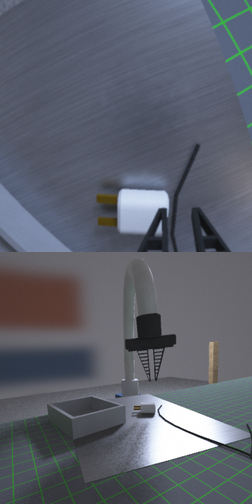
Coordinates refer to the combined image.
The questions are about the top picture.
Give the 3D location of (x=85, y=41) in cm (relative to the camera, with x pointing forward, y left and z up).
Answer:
(18.1, 3.2, 6.4)

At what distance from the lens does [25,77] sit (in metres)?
0.189

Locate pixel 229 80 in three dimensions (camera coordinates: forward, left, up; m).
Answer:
(0.179, -0.080, 0.037)

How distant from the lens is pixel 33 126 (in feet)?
0.645

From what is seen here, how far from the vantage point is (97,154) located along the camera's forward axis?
0.648 ft

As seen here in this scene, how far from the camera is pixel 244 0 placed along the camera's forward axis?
0.165m

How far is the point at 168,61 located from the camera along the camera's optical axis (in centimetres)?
18.0

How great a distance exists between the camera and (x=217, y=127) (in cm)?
18.7

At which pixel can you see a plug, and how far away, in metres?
(134, 210), 0.179 metres

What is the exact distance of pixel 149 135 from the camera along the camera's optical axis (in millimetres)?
192

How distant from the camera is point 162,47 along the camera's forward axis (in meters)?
0.178
